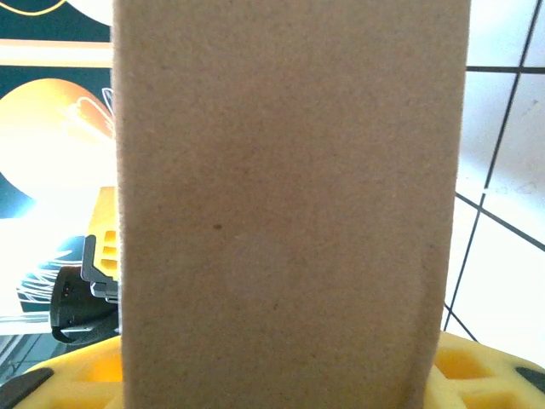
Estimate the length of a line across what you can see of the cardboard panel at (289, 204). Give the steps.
Real span ≈ 5.3 cm
Edge pixels: (119, 204), (453, 204)
Apparent span = 453 − 119 = 334 px
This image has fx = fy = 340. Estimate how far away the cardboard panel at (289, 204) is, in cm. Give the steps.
Distance from the camera = focal length × real span ÷ apparent span = 340 × 5.3 ÷ 334 = 5.4 cm
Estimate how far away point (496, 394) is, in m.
0.06
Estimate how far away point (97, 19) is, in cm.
59.0
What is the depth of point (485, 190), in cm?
25.3
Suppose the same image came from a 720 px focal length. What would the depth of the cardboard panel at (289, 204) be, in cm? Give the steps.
Distance from the camera = focal length × real span ÷ apparent span = 720 × 5.3 ÷ 334 = 11.4 cm
